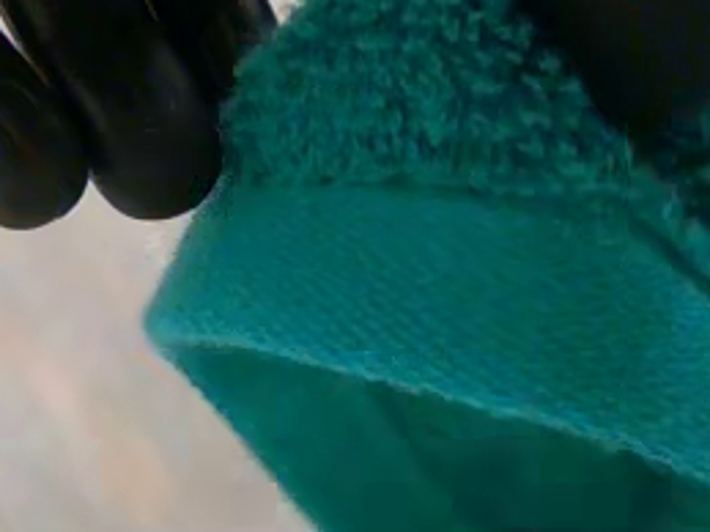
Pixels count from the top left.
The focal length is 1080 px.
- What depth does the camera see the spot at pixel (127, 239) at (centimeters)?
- It's 53.3cm away.
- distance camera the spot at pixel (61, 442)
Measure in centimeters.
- It's 51.7cm away.
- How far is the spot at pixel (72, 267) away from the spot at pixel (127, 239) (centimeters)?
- Just about 3.0cm.
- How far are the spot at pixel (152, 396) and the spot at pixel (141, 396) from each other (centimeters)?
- Just about 0.5cm.
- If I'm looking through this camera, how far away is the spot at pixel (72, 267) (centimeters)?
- Maybe 52.7cm.
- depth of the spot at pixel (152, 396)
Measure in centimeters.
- It's roughly 52.8cm from the lens.
